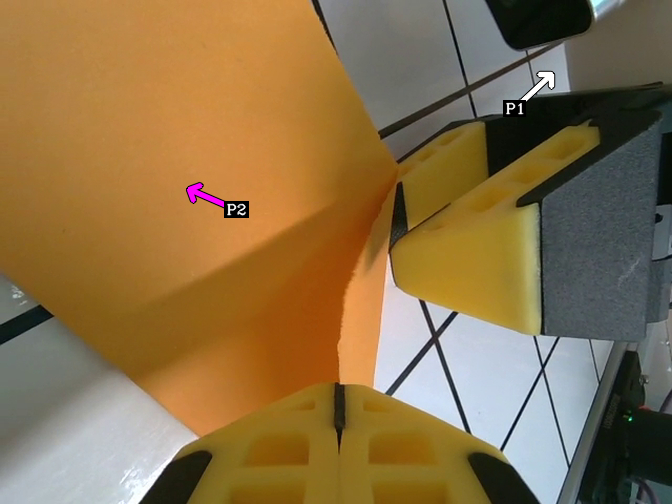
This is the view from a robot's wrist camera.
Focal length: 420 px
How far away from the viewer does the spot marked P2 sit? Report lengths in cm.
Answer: About 12.0cm.
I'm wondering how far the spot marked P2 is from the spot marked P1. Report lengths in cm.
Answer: About 32.7cm.
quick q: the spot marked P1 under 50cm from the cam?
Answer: Yep.
